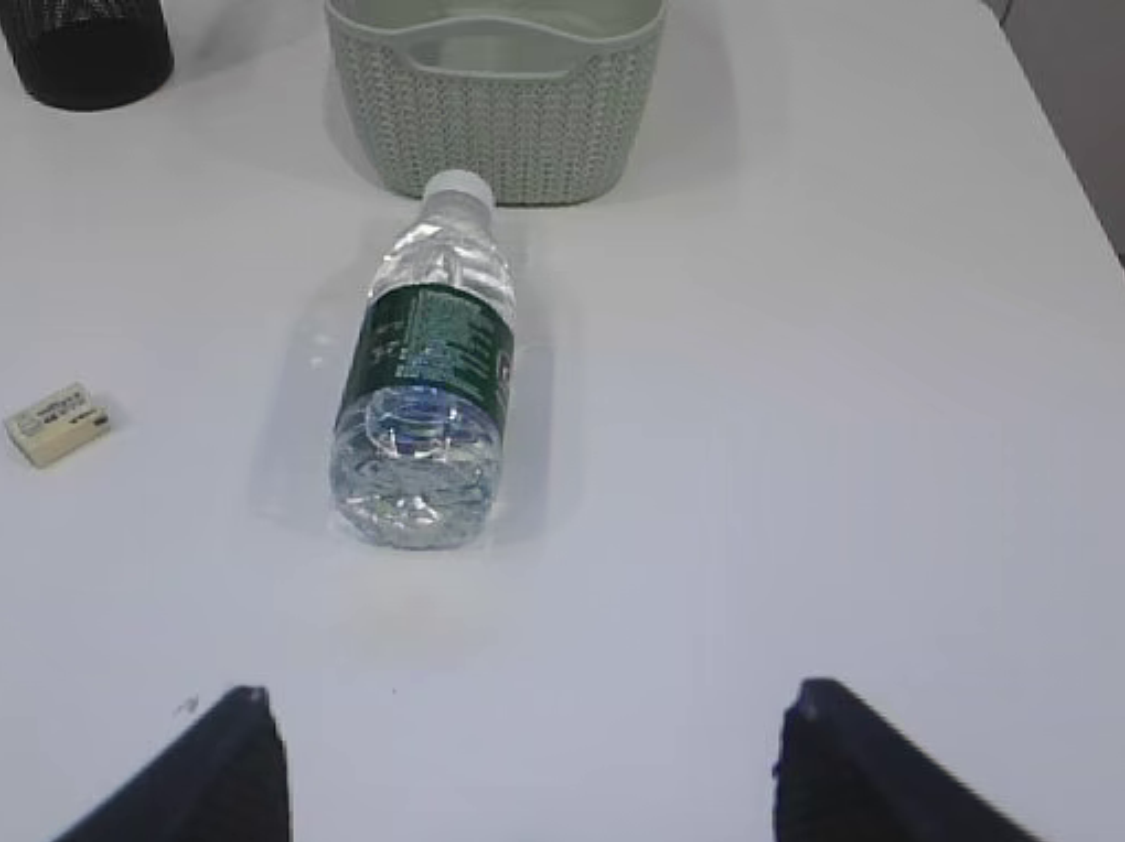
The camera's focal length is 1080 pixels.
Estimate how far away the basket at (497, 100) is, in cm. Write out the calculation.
Real size ~ 13.6 cm
Opposite edges: (345, 103), (645, 103)
Size in the image = 645 - 345 = 300 px
Depth = focal length * real size / size in the image = 1080 * 13.6 / 300 = 49.0 cm
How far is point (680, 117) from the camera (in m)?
0.575
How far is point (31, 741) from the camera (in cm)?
35.1
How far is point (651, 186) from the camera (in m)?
0.538
